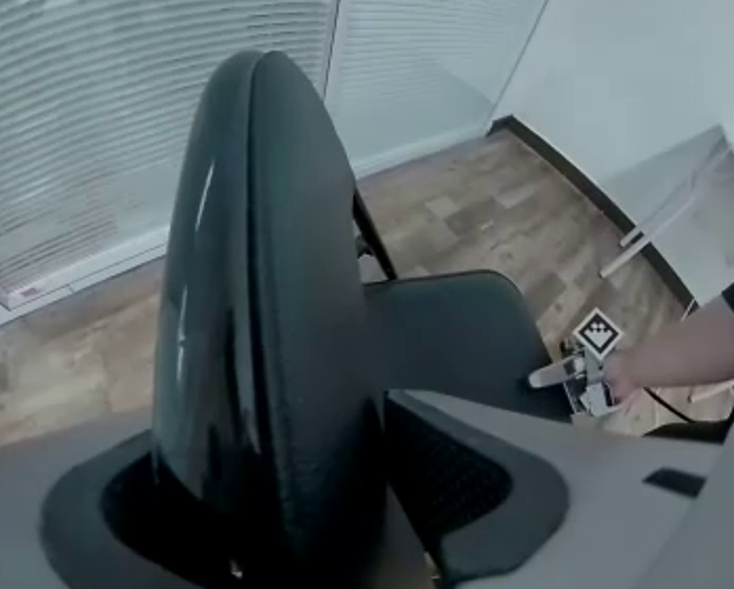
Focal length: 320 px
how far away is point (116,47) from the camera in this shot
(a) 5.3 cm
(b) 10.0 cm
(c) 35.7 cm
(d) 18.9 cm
(c) 35.7 cm
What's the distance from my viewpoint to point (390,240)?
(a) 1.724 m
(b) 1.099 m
(b) 1.099 m
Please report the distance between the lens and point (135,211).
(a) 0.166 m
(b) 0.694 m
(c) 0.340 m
(b) 0.694 m
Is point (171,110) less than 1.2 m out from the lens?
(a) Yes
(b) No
(a) Yes
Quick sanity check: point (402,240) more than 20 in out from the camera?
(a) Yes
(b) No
(a) Yes
